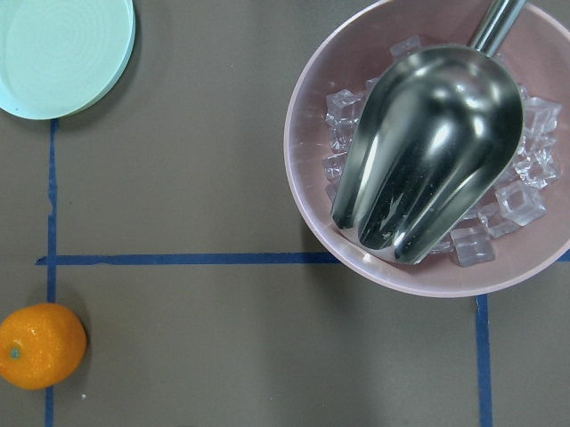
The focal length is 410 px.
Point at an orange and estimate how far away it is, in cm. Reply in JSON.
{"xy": [42, 335], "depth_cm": 35.3}
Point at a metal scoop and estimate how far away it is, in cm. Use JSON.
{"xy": [440, 129], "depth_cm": 26.7}
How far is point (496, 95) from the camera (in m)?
0.250
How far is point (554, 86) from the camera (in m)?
0.281
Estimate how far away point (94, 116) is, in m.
0.412
